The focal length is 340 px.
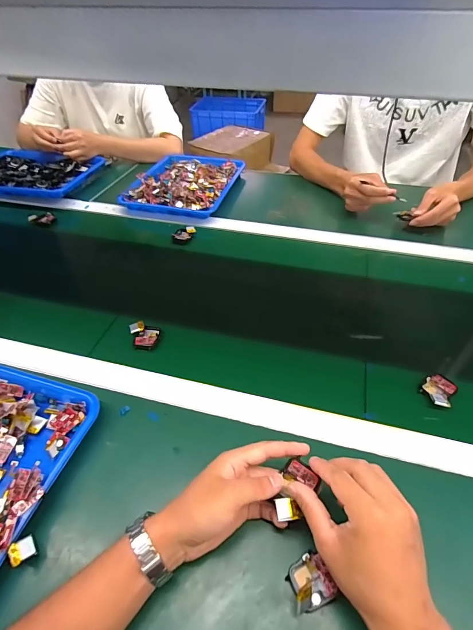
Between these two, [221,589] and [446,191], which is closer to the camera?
[221,589]

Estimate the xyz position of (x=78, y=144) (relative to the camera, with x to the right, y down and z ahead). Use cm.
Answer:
(-41.1, -44.7, 89.5)

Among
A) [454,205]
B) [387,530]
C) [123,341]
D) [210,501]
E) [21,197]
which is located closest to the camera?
[387,530]

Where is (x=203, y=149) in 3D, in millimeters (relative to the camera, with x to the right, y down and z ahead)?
(-208, -1064, 2193)

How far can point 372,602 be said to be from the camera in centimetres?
25.8

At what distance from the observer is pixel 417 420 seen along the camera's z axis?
1.539 feet

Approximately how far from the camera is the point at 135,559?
0.298 m

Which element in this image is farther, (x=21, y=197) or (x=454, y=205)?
(x=21, y=197)

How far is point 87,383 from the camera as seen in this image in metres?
0.475

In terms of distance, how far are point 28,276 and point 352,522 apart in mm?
858

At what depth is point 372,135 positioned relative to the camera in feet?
2.889

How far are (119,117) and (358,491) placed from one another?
3.760ft

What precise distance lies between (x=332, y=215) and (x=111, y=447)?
2.222ft

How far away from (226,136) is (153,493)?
7.799 feet

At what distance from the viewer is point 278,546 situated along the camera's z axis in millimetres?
352

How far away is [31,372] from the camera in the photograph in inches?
19.34

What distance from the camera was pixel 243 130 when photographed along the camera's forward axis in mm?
2335

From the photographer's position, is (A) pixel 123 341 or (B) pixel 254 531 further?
(A) pixel 123 341

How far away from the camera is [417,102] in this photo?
2.623 feet

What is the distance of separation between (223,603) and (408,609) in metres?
0.161

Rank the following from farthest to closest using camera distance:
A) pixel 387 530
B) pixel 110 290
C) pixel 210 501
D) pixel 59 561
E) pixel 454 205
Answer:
pixel 110 290
pixel 454 205
pixel 59 561
pixel 210 501
pixel 387 530

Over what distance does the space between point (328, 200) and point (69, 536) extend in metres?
0.810

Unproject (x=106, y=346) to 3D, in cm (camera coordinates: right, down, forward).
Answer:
(-20.0, 4.7, 53.6)
